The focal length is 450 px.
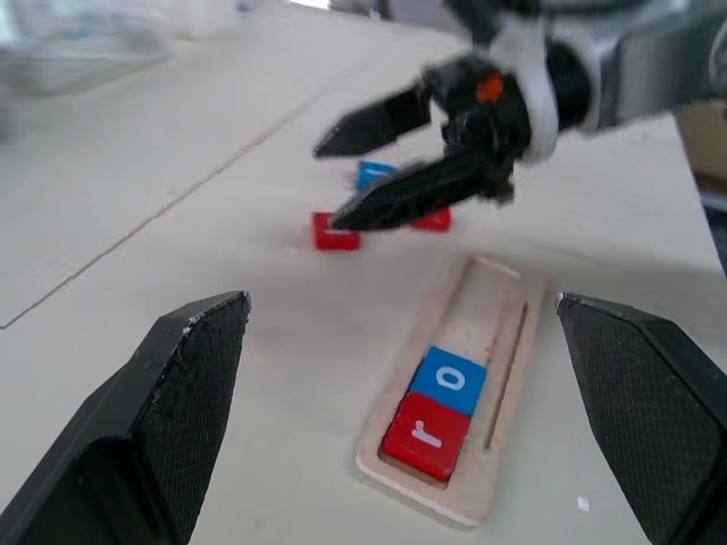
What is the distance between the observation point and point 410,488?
0.179m

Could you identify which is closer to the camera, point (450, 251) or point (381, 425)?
point (381, 425)

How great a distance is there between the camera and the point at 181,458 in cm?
6.7

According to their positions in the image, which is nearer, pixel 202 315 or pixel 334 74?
pixel 202 315

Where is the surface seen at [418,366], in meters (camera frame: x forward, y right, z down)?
(0.222, 0.027, 0.045)

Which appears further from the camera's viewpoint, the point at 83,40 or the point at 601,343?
the point at 83,40

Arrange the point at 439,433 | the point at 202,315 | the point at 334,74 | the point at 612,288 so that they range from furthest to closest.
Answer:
the point at 334,74, the point at 612,288, the point at 439,433, the point at 202,315

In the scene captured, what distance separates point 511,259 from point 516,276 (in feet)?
0.066

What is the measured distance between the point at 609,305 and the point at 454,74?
0.538 ft

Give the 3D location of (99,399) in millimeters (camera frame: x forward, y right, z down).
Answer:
(62, -37, 17)

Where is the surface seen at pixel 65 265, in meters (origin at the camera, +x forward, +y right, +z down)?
(0.249, -0.168, -0.006)

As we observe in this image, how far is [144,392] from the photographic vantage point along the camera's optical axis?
0.061 metres

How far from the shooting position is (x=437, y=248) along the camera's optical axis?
0.298m

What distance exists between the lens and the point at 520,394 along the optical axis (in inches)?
8.63

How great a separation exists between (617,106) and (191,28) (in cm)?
50.6

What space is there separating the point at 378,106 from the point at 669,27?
0.142 meters

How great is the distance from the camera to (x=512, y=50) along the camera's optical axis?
19.7 centimetres

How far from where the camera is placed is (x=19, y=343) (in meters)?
0.210

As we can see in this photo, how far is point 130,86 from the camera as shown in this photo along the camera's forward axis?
1.418 ft

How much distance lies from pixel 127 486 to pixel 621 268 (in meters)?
0.322

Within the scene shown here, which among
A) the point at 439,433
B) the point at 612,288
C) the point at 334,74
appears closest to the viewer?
the point at 439,433

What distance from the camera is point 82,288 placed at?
0.239 m

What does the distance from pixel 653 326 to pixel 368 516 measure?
0.138m
